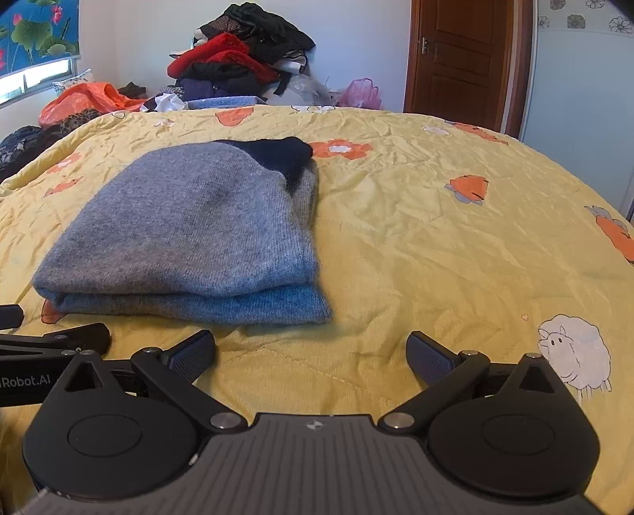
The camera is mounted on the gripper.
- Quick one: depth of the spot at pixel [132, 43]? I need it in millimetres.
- 1761 mm.
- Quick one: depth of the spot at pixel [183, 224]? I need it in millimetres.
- 187 mm.
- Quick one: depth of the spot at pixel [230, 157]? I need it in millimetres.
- 247 mm.
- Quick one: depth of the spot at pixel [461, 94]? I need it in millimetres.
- 1873 mm.
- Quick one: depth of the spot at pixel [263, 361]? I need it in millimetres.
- 135 mm.
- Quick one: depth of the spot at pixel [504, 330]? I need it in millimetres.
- 148 mm.
